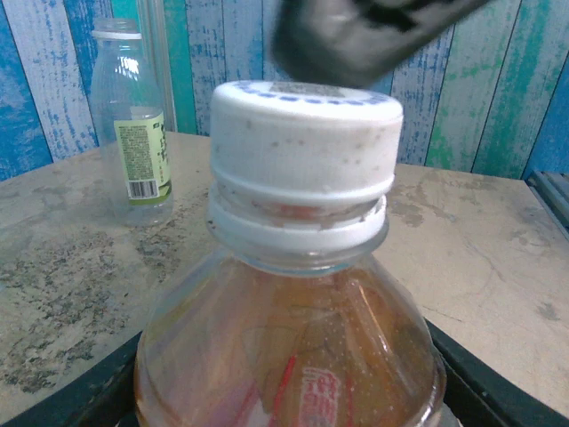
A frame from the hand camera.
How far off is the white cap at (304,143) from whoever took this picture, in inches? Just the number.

1.7

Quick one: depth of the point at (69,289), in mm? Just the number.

285

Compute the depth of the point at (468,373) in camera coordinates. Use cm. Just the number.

6.0

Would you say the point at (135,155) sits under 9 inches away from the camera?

No.

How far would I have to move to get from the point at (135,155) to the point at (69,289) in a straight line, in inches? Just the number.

5.3

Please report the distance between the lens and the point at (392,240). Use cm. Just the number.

37.2

